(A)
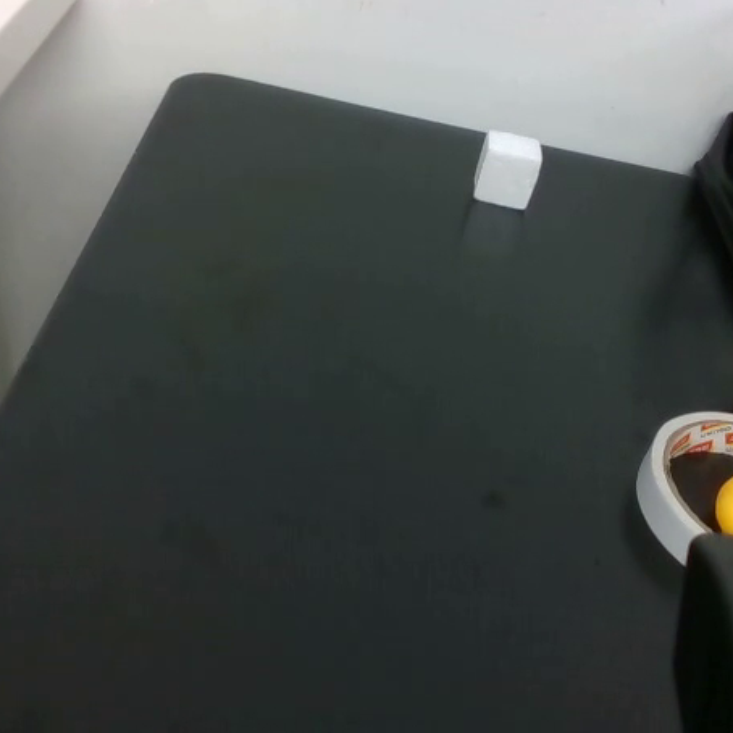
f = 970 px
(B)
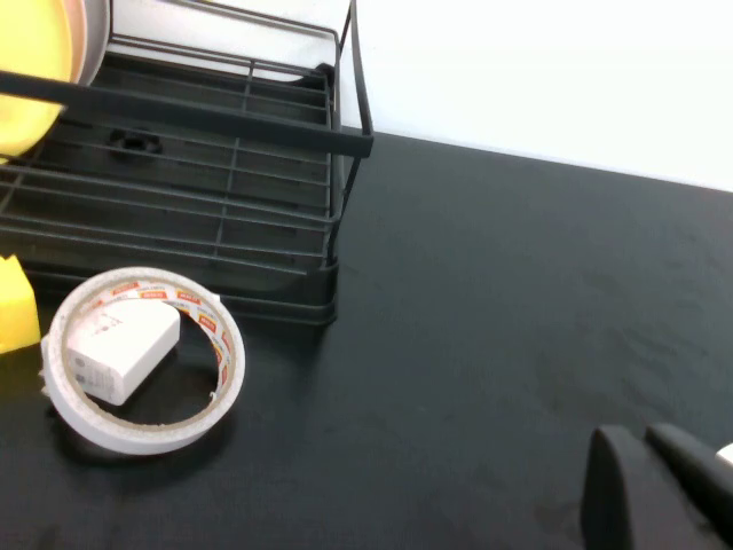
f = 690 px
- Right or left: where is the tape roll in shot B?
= left
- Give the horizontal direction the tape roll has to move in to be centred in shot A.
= left
